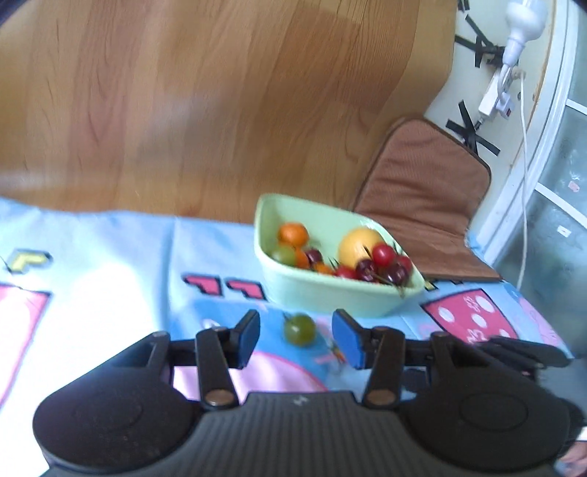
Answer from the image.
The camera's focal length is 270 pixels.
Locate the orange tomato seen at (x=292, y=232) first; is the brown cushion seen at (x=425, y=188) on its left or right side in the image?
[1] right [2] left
[1] right
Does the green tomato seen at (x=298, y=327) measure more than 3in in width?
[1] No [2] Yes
[1] No
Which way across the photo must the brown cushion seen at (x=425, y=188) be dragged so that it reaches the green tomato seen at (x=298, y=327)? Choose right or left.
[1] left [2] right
[1] left
